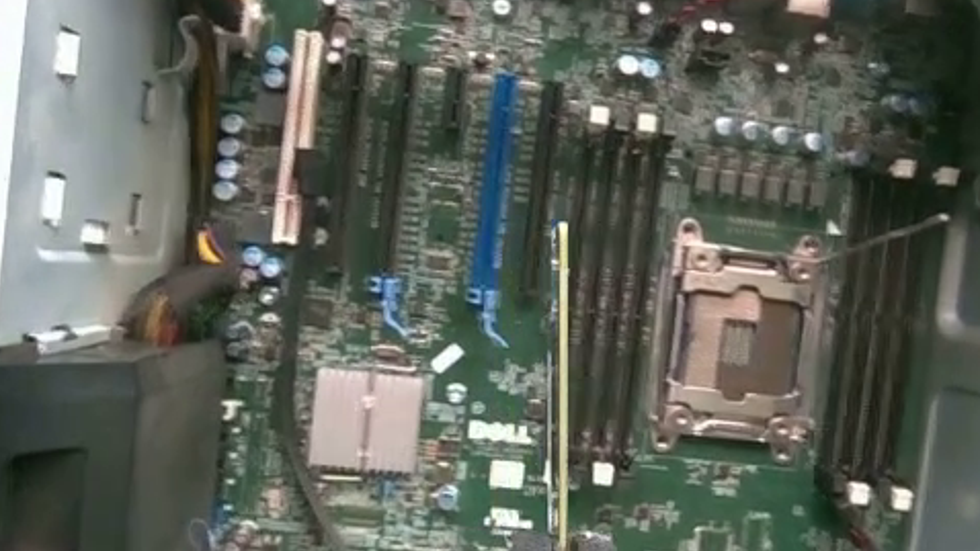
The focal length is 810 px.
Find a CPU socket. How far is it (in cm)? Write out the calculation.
Pixel: (739, 310)
Opposite edges: (731, 440), (743, 248)
Apparent size = sqrt((743 - 731)**2 + (440 - 248)**2) = 192 px
Physical size ~ 8.5 cm
Distance from the camera = focal length * physical size / apparent size = 810 * 8.5 / 192 = 35.9 cm
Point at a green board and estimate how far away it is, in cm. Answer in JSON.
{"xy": [720, 527], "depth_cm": 36.2}
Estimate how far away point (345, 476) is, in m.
0.342
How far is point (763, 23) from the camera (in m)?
0.347
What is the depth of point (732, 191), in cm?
35.0
